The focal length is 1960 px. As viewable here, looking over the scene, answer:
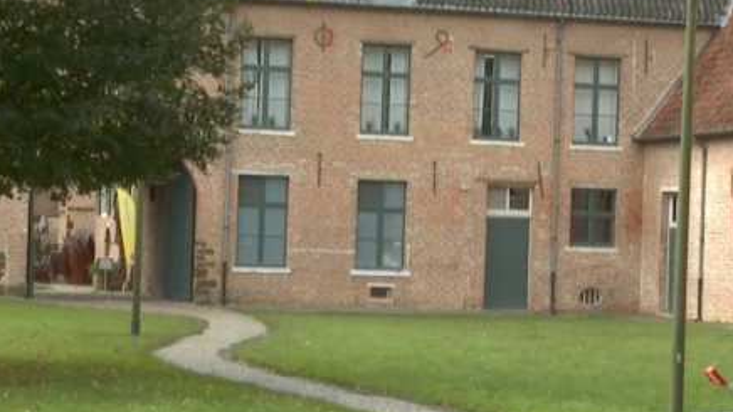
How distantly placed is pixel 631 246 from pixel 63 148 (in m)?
24.4

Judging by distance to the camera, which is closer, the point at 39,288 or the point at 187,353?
the point at 187,353

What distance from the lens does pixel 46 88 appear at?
63.7 feet

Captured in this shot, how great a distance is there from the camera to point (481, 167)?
4151 cm

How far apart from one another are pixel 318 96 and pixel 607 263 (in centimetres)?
723

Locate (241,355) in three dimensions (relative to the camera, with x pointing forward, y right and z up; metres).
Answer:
(25.15, -1.60, -1.91)

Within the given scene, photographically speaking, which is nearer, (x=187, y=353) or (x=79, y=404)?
(x=79, y=404)

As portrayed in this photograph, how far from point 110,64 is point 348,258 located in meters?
21.7

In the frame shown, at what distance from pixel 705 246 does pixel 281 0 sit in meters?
9.87

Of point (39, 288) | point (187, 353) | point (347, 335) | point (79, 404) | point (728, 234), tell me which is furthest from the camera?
point (39, 288)

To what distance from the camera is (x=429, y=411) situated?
18199 mm

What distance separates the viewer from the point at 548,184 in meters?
41.8

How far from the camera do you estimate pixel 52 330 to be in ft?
93.6

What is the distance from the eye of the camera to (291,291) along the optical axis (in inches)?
1595

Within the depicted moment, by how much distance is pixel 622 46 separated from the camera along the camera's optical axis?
4172 cm

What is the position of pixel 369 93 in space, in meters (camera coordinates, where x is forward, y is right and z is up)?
(41.20, 0.05, 2.36)

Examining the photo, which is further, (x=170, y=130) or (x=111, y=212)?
(x=111, y=212)

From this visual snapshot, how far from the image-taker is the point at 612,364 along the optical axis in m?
24.7

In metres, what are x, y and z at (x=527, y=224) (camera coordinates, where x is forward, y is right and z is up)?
(41.74, 3.42, -0.39)

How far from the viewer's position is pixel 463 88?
41342 millimetres

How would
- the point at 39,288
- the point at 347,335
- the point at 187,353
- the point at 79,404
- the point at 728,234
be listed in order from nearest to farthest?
the point at 79,404, the point at 187,353, the point at 347,335, the point at 728,234, the point at 39,288

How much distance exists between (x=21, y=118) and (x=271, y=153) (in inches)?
851

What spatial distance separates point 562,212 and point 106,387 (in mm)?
23650
